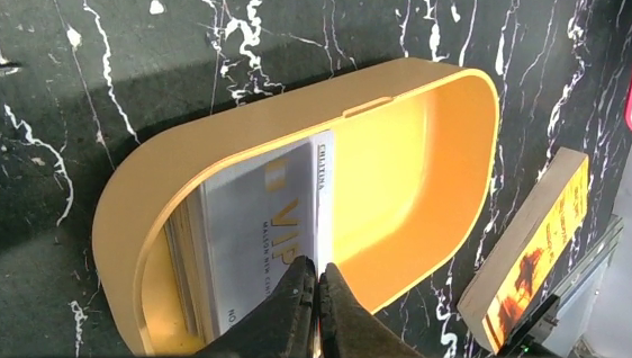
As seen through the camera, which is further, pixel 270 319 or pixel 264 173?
pixel 264 173

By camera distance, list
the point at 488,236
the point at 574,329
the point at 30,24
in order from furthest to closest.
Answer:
the point at 574,329
the point at 488,236
the point at 30,24

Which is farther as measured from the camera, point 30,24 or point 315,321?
point 30,24

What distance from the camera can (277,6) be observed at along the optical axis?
183 mm

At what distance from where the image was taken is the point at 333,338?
8.1cm

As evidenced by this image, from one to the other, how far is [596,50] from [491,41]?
0.589 ft

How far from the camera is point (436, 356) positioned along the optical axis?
0.107 feet

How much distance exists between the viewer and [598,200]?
1.927ft

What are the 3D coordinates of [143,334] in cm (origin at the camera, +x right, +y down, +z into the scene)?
(-5.0, 4.5, 13.8)

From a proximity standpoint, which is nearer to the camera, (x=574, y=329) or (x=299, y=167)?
(x=299, y=167)

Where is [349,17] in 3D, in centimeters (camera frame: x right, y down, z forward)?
(1.4, -6.8, 20.9)

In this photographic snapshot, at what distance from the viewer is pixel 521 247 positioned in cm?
39.8

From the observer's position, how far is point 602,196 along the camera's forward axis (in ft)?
1.945

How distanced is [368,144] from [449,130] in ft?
0.154

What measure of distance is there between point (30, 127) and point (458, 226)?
0.202 meters

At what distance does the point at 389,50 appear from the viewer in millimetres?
234

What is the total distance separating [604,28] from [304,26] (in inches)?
13.13

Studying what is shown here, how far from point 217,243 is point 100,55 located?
0.068m

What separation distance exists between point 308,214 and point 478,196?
11.7cm

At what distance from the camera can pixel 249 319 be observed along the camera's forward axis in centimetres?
9.2

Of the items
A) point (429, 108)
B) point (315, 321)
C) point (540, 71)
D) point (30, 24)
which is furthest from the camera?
point (540, 71)

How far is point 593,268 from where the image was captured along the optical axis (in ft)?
2.236

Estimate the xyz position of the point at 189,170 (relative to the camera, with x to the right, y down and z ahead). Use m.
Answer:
(-0.035, -0.002, 0.135)
